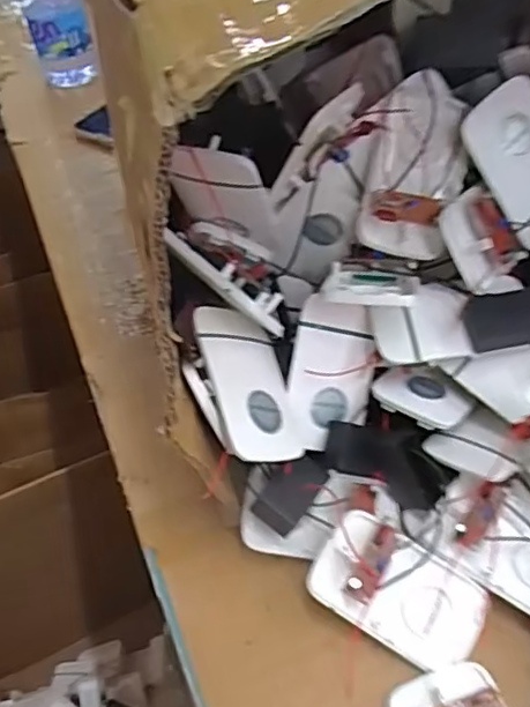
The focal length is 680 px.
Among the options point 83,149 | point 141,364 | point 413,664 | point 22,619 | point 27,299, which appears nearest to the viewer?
point 413,664

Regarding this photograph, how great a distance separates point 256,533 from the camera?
1.308 ft

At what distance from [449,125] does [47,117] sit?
22.22 inches

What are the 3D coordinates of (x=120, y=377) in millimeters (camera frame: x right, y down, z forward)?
(-111, 19, 535)

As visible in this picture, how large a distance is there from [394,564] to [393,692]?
0.067 metres

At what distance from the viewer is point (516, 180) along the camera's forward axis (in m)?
0.415

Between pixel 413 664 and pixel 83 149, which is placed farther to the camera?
pixel 83 149

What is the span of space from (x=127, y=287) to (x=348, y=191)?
0.842 feet

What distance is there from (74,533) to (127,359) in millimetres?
549

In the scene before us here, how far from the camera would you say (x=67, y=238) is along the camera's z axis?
26.14 inches

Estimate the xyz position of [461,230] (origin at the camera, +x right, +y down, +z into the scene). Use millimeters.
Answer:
(119, -74, 410)

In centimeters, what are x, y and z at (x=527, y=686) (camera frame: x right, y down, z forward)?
(14.2, 18.0, 35.3)

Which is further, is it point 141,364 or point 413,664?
point 141,364

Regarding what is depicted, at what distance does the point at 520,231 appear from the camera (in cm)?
41.9

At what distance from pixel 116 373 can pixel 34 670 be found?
2.640ft

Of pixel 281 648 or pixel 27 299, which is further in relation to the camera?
pixel 27 299

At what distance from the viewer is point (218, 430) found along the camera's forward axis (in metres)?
0.378

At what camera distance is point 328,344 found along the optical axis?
424 millimetres

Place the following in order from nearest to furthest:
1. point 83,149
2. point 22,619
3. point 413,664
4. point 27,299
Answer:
point 413,664
point 83,149
point 22,619
point 27,299

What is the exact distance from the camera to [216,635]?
1.280 feet

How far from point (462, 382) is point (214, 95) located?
0.248 m

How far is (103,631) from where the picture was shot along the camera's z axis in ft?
3.688

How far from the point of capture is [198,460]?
37.4 centimetres
